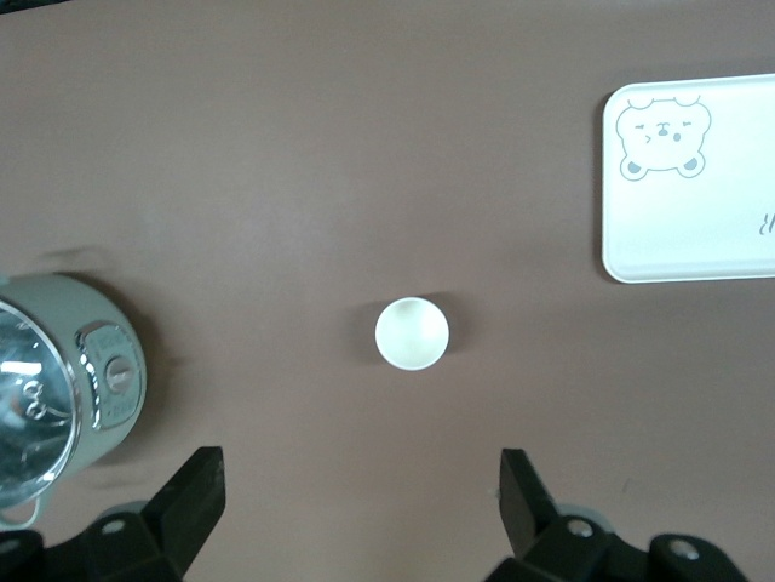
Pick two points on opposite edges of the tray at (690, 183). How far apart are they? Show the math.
Actual size ≈ 22.2 cm
Edge pixels: (687, 80), (687, 280)
Size in pixels = 280 - 80 = 200 px
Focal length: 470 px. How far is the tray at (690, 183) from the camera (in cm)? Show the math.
Depth = focal length · actual size / size in pixels = 470 · 22.2 / 200 = 52.2 cm
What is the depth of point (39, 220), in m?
0.595
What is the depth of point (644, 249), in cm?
54.3
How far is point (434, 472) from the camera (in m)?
0.601
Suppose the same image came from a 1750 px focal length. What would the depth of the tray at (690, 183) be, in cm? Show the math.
Depth = focal length · actual size / size in pixels = 1750 · 22.2 / 200 = 194.2 cm
